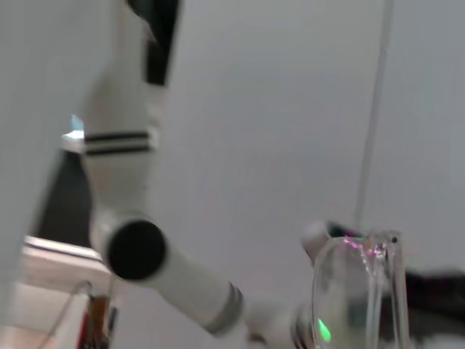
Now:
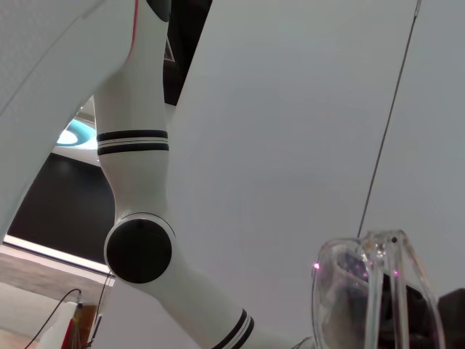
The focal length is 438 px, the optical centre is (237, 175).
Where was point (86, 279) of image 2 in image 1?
[92, 270]
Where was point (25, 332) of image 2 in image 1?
[39, 328]
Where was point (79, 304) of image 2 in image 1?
[91, 297]
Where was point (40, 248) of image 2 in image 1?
[44, 243]
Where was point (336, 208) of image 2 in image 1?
[335, 183]
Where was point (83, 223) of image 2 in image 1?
[84, 215]
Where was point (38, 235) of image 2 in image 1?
[40, 231]
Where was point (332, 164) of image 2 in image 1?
[327, 141]
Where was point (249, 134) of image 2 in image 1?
[242, 119]
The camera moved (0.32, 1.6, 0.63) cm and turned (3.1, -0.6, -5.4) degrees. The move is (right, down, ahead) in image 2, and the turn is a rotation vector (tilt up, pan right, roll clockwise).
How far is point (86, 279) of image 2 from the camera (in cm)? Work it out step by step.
Same point in image 1: (92, 270)
Lens distortion: small
Without the rotation = (92, 270) rotated by (-3.1, 0.6, 5.4) degrees = (86, 281)
Parallax in y = 281 − 279 = 2 px, too small to triangulate
Depth by eye ≈ 371.3 cm
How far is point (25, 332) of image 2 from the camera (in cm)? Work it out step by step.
Same point in image 1: (39, 328)
Lens distortion: small
Without the rotation = (39, 328) rotated by (-3.1, 0.6, 5.4) degrees = (26, 335)
Parallax in y = 335 − 332 = 3 px, too small to triangulate
Depth by eye ≈ 285.9 cm
